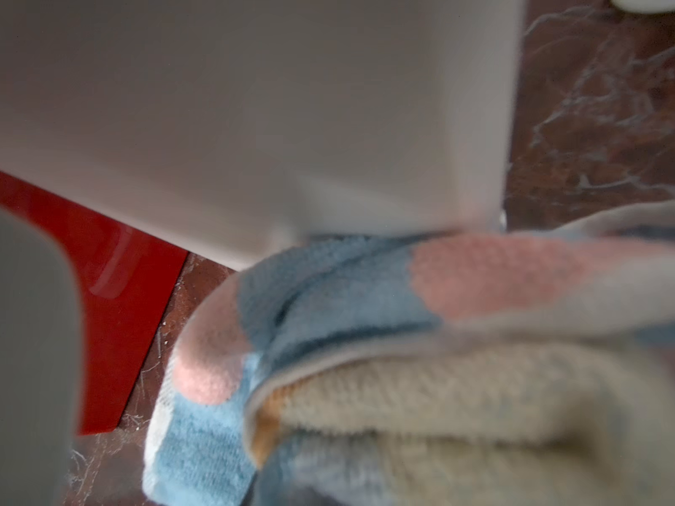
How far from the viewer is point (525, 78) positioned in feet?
0.53

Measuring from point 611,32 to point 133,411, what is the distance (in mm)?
377

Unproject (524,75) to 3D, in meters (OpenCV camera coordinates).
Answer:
(0.100, -0.089, 0.163)

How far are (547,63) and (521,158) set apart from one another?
52mm

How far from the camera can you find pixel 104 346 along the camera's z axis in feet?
0.66

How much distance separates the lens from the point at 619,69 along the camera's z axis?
14.5 cm

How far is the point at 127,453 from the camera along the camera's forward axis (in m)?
0.21

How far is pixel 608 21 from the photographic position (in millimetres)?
153

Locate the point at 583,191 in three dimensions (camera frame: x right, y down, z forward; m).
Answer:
(0.109, -0.026, 0.137)

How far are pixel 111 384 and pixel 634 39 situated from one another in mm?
374

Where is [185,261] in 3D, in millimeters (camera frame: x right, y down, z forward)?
(-133, 7, 238)

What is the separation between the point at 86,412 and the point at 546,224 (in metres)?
0.32

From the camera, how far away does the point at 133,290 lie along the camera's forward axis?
0.21 m

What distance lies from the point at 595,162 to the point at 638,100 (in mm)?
31

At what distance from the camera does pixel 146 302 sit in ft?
0.71

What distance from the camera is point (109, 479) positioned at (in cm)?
20.8

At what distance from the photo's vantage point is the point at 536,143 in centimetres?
15.1

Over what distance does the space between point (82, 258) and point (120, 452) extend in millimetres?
149
